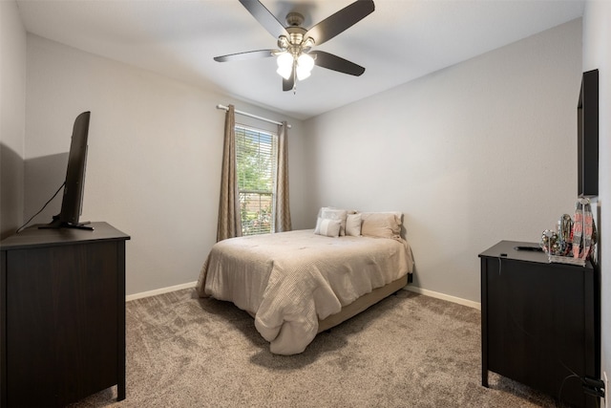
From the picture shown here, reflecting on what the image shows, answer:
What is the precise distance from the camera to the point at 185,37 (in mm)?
2314

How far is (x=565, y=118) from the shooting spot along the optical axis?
2115 mm

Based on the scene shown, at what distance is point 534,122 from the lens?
2.26 meters

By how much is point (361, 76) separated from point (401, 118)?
27.9 inches

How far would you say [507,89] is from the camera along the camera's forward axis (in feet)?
7.91

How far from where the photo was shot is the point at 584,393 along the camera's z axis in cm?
120

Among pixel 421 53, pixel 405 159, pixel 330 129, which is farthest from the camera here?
pixel 330 129

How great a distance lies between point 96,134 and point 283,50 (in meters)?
2.10

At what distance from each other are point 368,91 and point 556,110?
1910mm

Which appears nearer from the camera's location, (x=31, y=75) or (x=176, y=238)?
(x=31, y=75)

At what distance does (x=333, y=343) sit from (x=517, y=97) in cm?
267

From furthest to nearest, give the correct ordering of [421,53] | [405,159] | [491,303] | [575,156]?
[405,159] → [421,53] → [575,156] → [491,303]

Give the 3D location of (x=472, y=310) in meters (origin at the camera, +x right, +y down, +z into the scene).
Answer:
(1.64, 1.04, 2.55)

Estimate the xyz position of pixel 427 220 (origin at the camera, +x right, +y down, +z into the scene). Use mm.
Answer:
(1400, 187, 2977)

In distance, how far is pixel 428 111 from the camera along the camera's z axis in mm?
2967

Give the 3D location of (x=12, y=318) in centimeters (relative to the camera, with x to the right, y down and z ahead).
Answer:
(-124, 48, 109)

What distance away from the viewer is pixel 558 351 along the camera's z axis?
1.28m

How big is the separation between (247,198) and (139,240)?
149 cm

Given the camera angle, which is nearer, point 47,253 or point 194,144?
point 47,253

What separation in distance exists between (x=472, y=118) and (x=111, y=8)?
329cm

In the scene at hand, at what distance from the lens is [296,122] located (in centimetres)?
452

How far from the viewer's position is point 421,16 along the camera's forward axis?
203 cm

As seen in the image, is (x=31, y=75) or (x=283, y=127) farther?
(x=283, y=127)
